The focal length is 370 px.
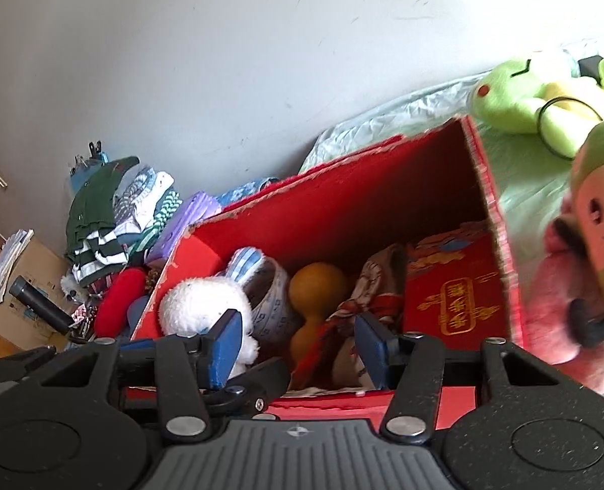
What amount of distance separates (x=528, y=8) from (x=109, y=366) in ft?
2.003

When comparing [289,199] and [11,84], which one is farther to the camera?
[11,84]

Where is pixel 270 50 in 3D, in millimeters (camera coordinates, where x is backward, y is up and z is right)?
(-582, 333, -55)

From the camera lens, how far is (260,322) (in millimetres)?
343

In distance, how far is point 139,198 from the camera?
0.719 metres

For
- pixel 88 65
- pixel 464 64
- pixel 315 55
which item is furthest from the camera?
pixel 88 65

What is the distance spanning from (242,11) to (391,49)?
0.836 feet

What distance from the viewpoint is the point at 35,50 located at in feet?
2.256

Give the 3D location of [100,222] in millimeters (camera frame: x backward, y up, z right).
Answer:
(-676, 41, -402)

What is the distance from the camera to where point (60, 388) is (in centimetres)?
6.0

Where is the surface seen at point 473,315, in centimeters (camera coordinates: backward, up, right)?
(-22.9, -4.8, 11.3)

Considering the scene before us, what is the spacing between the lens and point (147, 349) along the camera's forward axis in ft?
0.296

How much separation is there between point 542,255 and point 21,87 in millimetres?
1247

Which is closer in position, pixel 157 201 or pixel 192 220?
pixel 192 220

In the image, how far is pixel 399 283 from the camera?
293 mm

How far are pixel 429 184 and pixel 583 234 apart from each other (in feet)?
0.435

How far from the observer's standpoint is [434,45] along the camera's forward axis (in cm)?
49.3

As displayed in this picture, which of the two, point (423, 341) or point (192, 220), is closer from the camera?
point (423, 341)

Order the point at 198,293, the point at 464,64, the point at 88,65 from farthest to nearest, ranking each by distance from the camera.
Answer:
the point at 88,65 > the point at 464,64 > the point at 198,293

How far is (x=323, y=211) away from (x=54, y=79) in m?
0.885

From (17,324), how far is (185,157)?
790 mm

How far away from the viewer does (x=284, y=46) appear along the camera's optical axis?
0.569 metres

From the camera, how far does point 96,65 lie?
27.29 inches
